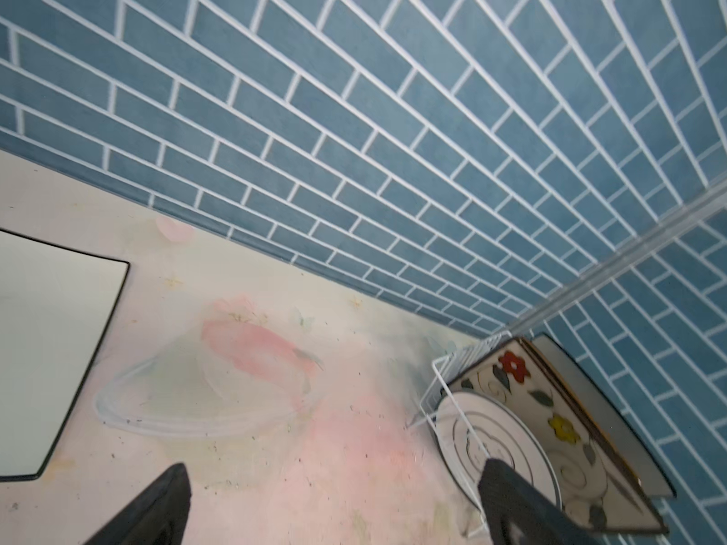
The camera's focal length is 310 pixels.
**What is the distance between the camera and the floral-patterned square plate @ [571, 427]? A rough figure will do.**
36 cm

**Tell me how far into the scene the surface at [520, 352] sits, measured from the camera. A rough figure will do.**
39 cm

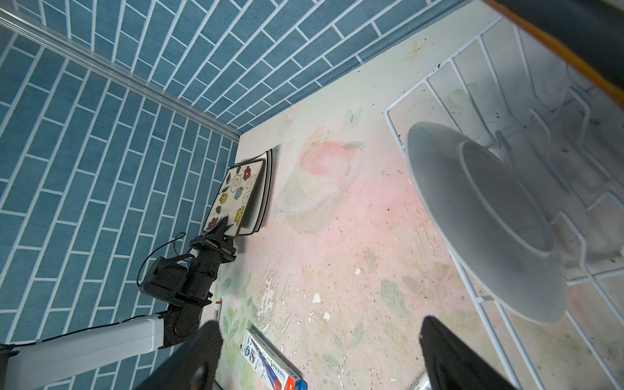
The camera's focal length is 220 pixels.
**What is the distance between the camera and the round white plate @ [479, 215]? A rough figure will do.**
15 cm

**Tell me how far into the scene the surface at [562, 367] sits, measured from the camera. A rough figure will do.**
20 cm

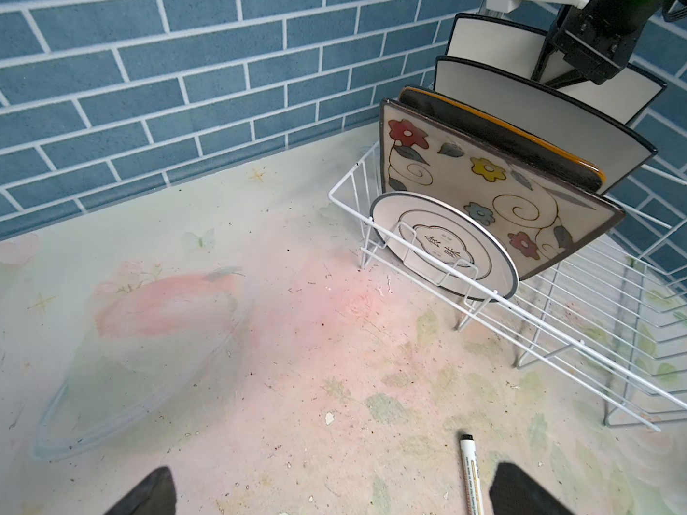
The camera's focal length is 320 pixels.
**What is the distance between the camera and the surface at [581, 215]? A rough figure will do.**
28 cm

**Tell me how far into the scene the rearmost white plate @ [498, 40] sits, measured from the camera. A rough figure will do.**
37 cm

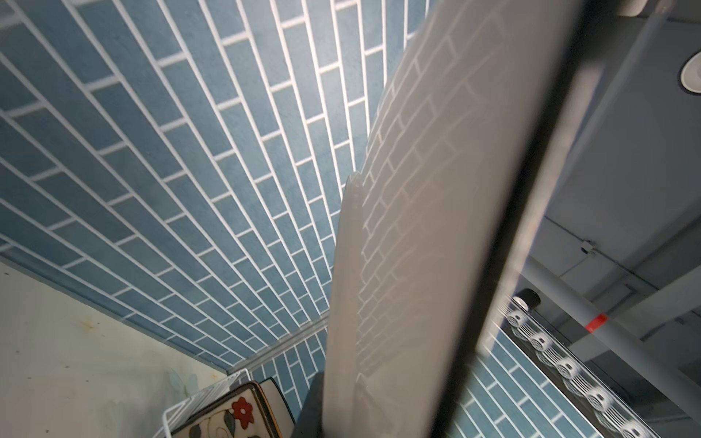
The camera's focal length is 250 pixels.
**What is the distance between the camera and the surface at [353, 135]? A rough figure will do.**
50 cm

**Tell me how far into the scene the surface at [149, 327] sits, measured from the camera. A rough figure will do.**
55 cm

